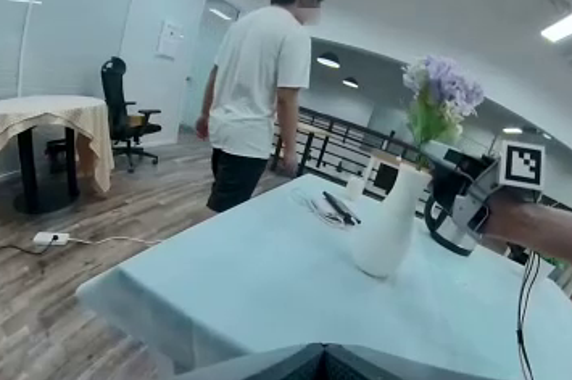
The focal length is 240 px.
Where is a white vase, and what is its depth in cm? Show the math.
Location: (385, 231)
Opposite edges: (366, 272), (412, 166)
Apparent size = sqrt((412 - 366)^2 + (272 - 166)^2) = 116 px
True size: about 20.0 cm
Distance = focal length * true size / apparent size = 240 * 20.0 / 116 = 41.4 cm
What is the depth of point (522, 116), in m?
2.966
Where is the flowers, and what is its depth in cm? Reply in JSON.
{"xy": [440, 95], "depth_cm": 33.5}
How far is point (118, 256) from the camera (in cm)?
119.1
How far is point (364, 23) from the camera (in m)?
3.030
